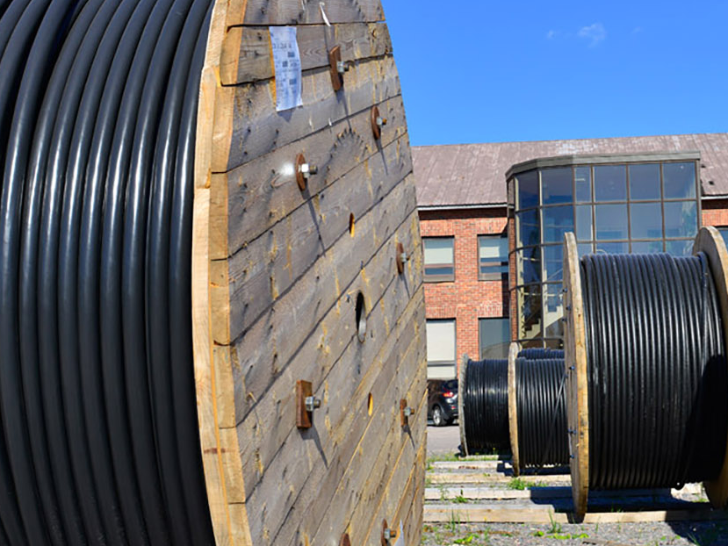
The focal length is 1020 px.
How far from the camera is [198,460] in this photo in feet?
9.62

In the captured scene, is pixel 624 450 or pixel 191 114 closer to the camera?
pixel 191 114

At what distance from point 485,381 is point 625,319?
6270 millimetres

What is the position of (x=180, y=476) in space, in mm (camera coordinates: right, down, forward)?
(-515, 578, 2948)

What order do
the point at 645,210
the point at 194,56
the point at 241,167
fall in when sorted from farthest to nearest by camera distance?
1. the point at 645,210
2. the point at 194,56
3. the point at 241,167

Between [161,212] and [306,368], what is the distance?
0.62 metres

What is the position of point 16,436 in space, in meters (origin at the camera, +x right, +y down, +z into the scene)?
(-0.99, 0.47, 3.03)

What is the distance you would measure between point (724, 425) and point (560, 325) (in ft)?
55.6

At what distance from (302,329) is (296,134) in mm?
594

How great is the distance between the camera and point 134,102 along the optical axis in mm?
3189

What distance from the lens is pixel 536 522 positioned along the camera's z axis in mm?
8255

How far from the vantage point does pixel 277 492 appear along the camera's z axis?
109 inches

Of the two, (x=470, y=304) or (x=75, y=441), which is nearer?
(x=75, y=441)

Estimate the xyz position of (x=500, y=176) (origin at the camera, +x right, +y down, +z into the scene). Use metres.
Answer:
(4.26, -3.00, 31.50)

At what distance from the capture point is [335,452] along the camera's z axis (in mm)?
3409

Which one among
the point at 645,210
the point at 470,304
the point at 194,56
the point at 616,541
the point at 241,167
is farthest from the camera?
the point at 470,304

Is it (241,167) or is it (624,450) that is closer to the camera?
(241,167)

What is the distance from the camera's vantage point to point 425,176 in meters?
32.0

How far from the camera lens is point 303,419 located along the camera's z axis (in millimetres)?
3018

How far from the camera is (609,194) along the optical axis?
25308mm

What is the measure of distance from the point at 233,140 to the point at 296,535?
1127mm

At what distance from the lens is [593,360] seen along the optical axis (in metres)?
7.91

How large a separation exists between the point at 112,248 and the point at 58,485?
28.0 inches
